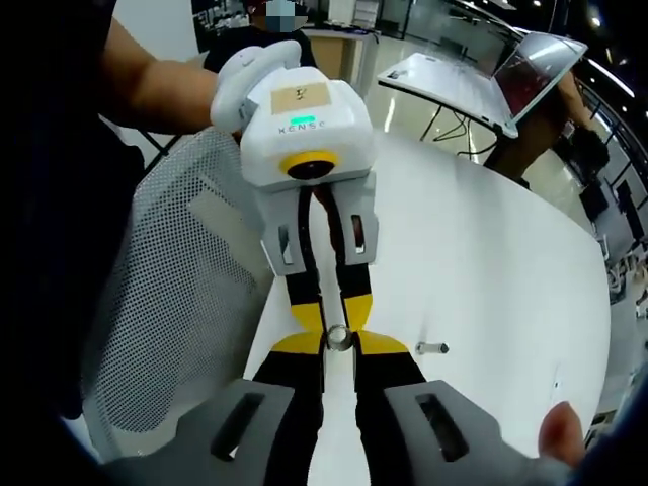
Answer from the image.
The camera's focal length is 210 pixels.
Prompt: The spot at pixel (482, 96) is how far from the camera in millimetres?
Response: 261mm from the camera.

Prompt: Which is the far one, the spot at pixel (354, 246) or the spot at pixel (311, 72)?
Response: The farther one is the spot at pixel (354, 246).

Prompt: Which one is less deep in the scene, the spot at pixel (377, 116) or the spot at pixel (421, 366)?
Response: It's the spot at pixel (421, 366).

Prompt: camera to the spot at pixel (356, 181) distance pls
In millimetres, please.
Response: 136mm from the camera.

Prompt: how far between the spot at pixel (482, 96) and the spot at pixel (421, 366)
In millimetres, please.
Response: About 463mm.

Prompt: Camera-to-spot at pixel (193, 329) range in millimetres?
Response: It's roughly 188mm from the lens.

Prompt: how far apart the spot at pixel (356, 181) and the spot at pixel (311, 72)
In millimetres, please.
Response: About 77mm apart.

